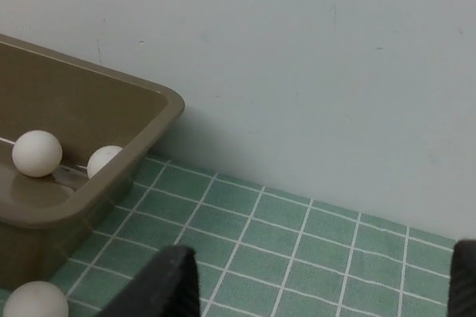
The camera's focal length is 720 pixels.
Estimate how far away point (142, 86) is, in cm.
63.7
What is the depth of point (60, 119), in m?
0.664
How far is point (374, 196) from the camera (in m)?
0.693
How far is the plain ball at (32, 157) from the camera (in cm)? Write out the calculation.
Actual span ≈ 4.0 cm
Opposite edges: (19, 171), (54, 136)
Span in pixels = √((54 - 19)² + (171 - 136)²) = 49 px
Depth = focal length · actual span / span in pixels = 720 · 4.0 / 49 = 58.8 cm
